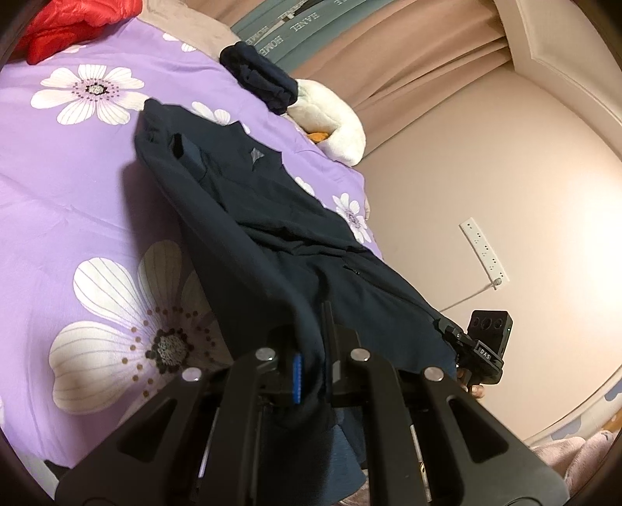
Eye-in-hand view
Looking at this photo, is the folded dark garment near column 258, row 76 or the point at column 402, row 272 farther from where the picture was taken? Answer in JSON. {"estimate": "point at column 402, row 272"}
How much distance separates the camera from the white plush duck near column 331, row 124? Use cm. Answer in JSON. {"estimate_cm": 88}
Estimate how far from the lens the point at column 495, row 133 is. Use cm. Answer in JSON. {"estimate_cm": 112}
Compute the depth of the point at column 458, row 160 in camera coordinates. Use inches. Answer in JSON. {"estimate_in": 50}
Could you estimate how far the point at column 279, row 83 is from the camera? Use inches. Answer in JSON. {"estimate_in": 25}
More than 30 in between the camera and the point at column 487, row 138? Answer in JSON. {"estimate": true}
